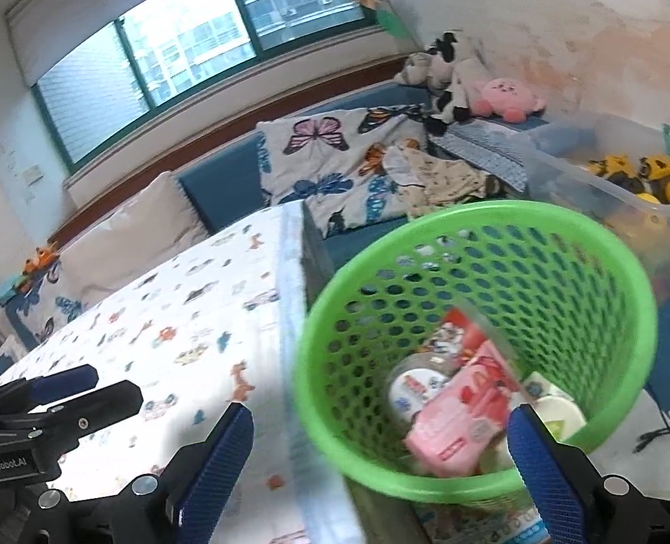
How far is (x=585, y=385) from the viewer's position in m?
0.30

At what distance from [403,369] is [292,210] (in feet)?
1.20

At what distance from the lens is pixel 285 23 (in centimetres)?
177.4

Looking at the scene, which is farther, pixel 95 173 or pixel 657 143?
pixel 95 173

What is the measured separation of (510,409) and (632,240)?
0.43 meters

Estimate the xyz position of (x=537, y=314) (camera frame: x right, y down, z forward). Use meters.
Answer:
(0.215, 0.042, 0.353)

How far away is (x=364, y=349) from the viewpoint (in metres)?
0.35

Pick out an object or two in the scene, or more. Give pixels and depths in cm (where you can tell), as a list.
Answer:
- booklet (492, 535): 31.6 cm
- pink packet (462, 421): 24.4 cm
- green perforated basket (474, 214): 33.5 cm
- clear lidded tub (414, 387)
- clear toy box (649, 190)

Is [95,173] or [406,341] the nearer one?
[406,341]

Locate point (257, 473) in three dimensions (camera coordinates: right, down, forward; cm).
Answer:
(-6.0, 14.4, 24.0)

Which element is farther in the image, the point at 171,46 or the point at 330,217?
the point at 171,46

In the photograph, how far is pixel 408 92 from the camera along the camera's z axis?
1.28m

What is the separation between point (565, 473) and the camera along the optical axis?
0.07 m

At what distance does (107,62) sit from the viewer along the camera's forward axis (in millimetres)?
1665

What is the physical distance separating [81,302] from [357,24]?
77.79 inches

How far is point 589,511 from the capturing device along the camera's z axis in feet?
0.18

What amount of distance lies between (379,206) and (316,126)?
0.37 metres

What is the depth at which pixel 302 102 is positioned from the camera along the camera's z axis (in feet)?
4.97
